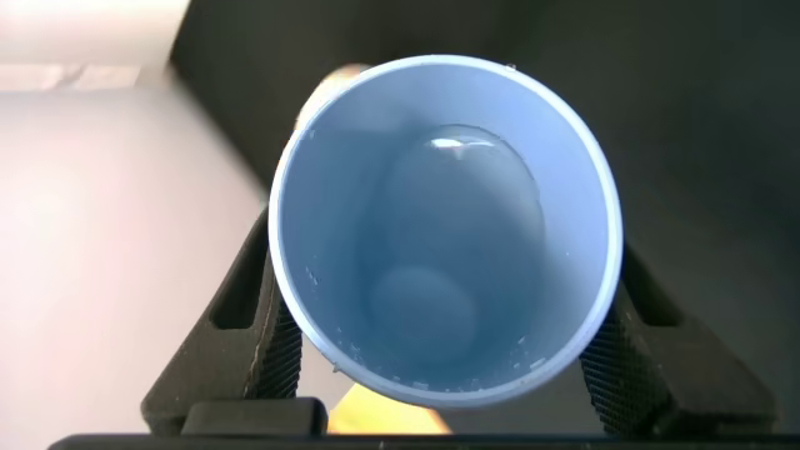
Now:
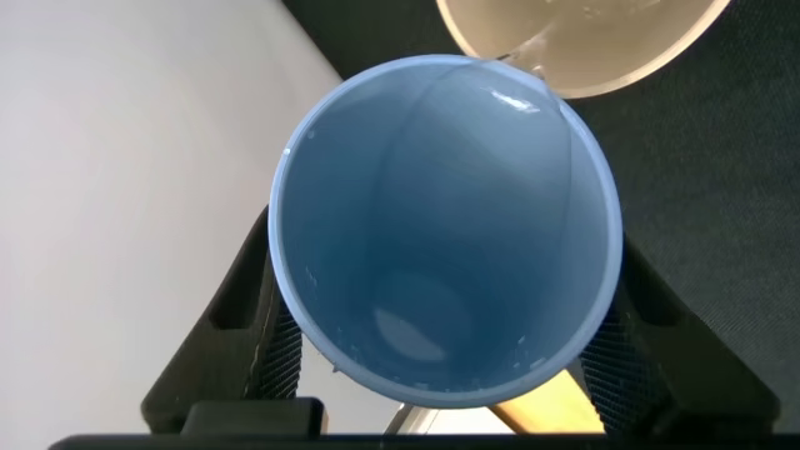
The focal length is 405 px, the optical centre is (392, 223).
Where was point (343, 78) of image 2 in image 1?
hidden
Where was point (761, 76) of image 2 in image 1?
hidden
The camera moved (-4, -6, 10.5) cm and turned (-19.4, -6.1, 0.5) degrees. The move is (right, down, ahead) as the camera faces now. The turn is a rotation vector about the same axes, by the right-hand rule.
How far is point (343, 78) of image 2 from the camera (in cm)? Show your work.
Same point in image 1: hidden, so can't triangulate
Depth by eye ≈ 31.6 cm
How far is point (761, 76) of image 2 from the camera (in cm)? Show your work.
Same point in image 1: hidden, so can't triangulate
Depth by eye ≈ 17.4 cm
